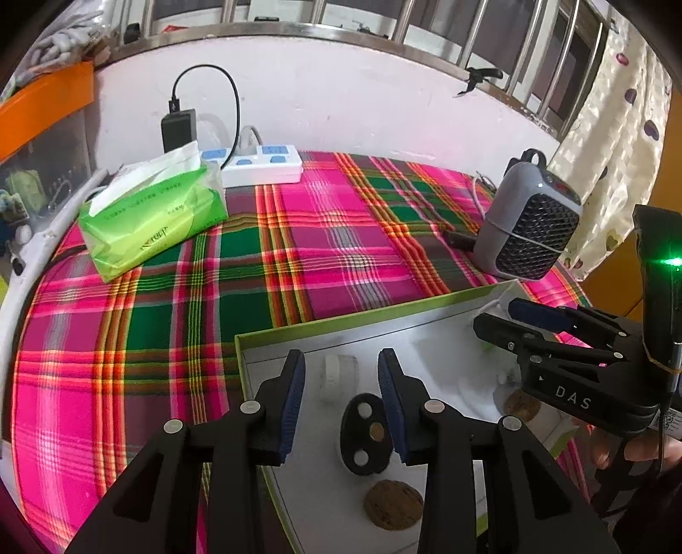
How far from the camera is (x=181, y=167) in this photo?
188mm

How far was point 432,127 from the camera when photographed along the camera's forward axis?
41.2 cm

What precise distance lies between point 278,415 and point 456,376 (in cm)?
14.4

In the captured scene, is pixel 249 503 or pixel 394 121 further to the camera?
pixel 394 121

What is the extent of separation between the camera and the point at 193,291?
0.18 meters

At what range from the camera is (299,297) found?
191mm

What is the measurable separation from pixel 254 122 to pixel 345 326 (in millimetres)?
379

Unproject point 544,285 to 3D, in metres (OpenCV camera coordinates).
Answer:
(0.282, -0.006, 0.284)

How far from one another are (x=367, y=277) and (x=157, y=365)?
0.573 feet

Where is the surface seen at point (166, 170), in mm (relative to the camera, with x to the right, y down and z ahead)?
(-154, -105, 176)

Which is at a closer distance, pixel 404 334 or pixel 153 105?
pixel 404 334

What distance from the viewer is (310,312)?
0.19 metres

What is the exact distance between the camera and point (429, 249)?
26.6 cm

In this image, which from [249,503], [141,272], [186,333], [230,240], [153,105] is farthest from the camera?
[153,105]

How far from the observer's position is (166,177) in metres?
0.18

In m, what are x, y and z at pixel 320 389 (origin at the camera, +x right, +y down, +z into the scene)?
(-0.012, 0.059, 0.148)

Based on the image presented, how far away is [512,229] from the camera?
0.21 meters

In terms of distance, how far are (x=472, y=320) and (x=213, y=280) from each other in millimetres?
217

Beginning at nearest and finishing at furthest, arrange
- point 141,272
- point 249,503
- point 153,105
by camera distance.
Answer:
point 249,503 → point 141,272 → point 153,105

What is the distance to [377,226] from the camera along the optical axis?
0.897 ft

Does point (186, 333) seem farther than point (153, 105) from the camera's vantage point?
No

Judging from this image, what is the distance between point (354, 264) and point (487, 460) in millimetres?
181

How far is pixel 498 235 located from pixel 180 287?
28.5cm
